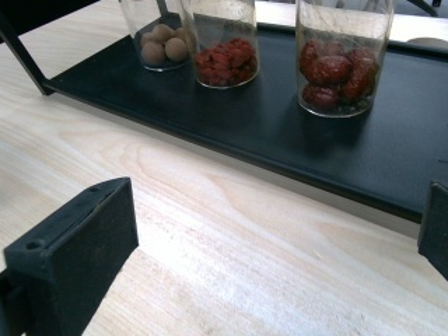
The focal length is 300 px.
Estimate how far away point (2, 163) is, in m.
0.254
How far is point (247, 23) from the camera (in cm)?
25.3
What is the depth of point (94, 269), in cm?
7.1
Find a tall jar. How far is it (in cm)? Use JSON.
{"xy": [343, 25], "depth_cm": 19.2}
